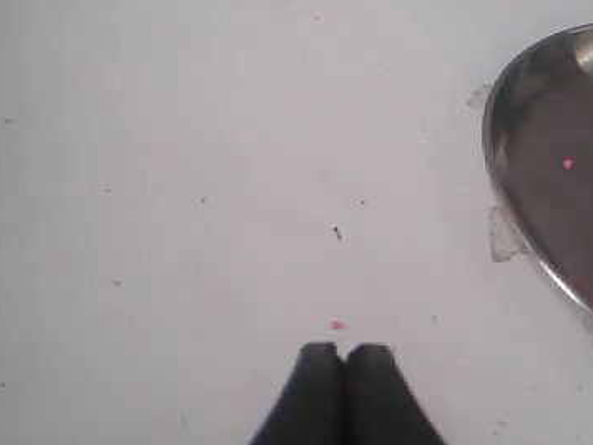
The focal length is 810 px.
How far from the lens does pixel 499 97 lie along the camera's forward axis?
1.254 feet

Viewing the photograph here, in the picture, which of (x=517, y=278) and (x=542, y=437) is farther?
(x=517, y=278)

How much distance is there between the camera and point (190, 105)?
0.360 meters

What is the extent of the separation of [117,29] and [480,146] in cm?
18.2

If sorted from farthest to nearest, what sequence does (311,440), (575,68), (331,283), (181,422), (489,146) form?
(575,68)
(489,146)
(331,283)
(181,422)
(311,440)

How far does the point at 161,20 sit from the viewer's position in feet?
1.332

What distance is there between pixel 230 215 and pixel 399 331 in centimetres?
7.9

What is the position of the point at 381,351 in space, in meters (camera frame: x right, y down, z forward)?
(0.012, 0.018, 0.112)

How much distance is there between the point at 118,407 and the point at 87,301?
43 millimetres

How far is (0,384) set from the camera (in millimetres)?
253

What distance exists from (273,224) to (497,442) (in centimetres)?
11.3

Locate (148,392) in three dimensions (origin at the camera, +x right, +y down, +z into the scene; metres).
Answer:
(-0.045, 0.052, 0.256)

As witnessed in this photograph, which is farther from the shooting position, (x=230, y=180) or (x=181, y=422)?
(x=230, y=180)

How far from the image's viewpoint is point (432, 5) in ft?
1.474

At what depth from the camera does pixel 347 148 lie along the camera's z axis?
1.150 ft

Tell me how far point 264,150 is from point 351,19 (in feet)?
0.405

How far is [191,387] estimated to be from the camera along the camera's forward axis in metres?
0.259

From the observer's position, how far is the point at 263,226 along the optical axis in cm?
31.2

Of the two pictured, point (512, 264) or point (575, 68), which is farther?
point (575, 68)

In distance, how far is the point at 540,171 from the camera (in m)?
0.354

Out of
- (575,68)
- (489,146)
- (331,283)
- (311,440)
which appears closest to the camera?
(311,440)

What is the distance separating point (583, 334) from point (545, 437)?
0.161ft

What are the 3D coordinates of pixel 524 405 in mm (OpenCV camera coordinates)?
(74, 60, 267)
